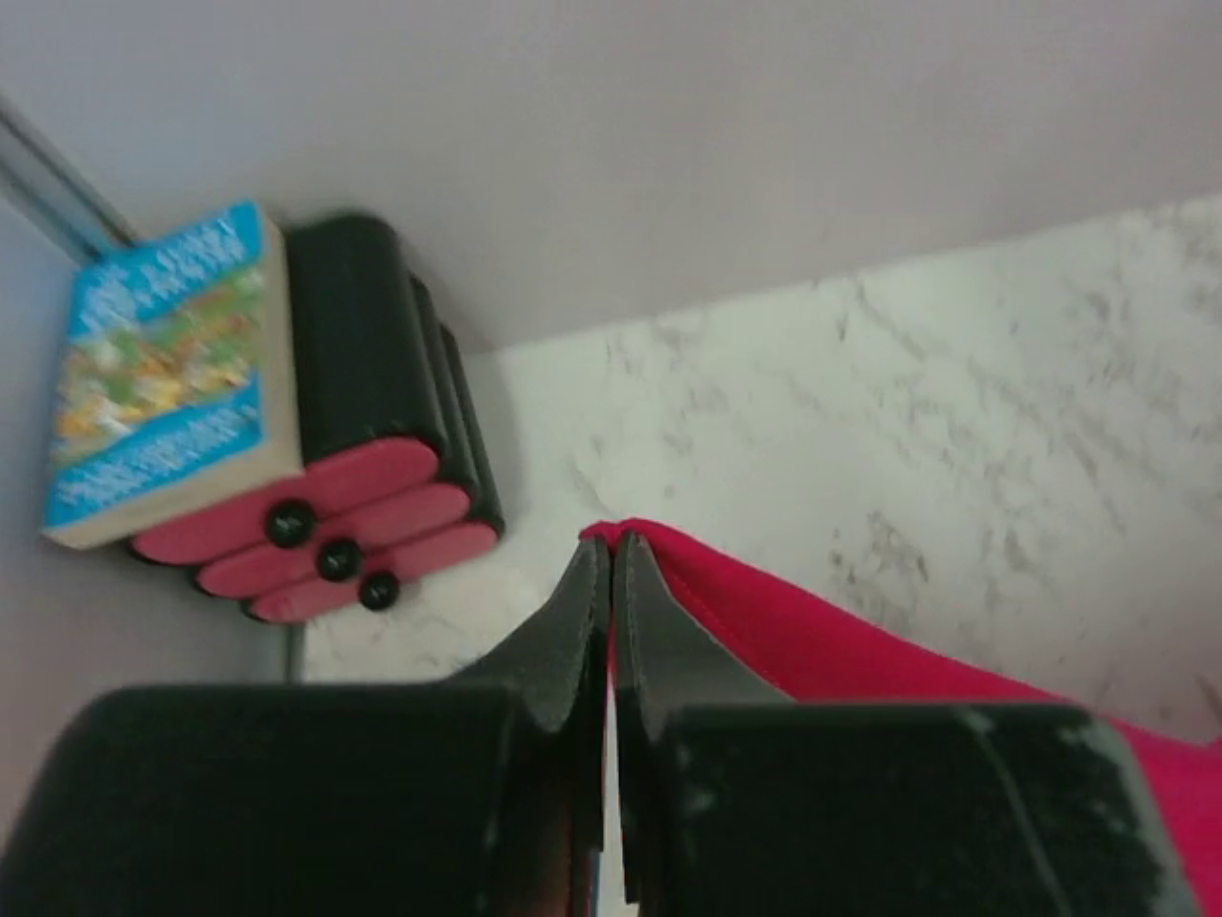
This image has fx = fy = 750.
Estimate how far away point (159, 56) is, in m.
0.41
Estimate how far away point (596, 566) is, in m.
0.12
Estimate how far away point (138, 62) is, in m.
0.41
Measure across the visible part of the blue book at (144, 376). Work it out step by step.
Physical size ≈ 14.1 cm
Endpoints: (58, 383), (291, 365)
Size in pixels = sqrt((291 - 58)^2 + (383 - 365)^2) = 234 px
